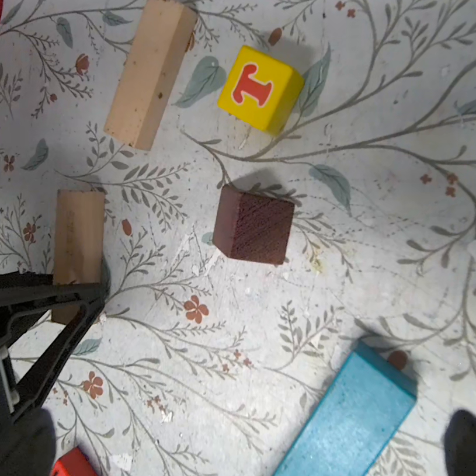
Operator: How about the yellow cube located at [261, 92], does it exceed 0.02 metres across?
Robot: Yes
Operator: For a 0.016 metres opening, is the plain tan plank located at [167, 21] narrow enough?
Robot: No
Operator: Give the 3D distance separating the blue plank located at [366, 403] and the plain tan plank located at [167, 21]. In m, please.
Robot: Roughly 0.195 metres
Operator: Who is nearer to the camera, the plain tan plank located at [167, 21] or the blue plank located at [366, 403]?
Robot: The blue plank
